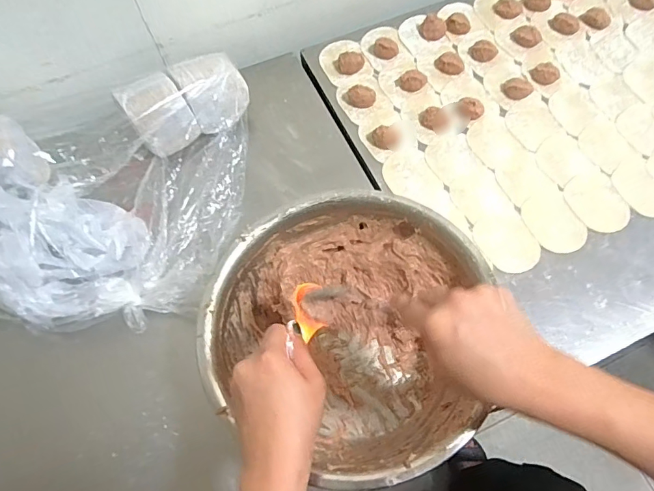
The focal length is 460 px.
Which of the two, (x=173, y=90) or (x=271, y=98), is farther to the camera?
(x=271, y=98)

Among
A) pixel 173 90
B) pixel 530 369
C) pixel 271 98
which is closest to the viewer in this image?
pixel 530 369

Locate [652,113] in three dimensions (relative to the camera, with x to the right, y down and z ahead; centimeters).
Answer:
(48.4, -19.4, 66.4)

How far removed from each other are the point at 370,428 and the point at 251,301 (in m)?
0.196

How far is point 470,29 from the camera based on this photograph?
2.473ft

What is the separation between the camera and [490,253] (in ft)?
1.898

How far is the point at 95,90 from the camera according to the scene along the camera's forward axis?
68.3 cm

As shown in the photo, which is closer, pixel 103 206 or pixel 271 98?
pixel 103 206

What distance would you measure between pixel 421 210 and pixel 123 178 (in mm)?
415

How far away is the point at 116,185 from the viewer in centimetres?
64.3

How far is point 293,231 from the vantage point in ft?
1.680

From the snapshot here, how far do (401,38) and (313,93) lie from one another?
0.578 ft

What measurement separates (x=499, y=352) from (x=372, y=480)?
6.70 inches

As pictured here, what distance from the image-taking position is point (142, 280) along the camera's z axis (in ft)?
1.768

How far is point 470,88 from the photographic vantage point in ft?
2.310

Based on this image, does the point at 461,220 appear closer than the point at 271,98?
Yes

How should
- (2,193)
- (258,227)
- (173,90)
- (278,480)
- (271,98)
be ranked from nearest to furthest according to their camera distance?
(278,480) < (258,227) < (2,193) < (173,90) < (271,98)

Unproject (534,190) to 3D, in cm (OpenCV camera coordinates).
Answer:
(28.6, -7.4, 61.6)

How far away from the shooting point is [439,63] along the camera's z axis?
711mm

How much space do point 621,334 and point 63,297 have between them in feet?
2.154

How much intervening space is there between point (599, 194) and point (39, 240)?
69.8cm

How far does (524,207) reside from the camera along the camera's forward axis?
1.993 ft

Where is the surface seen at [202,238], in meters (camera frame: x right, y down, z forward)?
(-0.158, -0.007, 0.600)
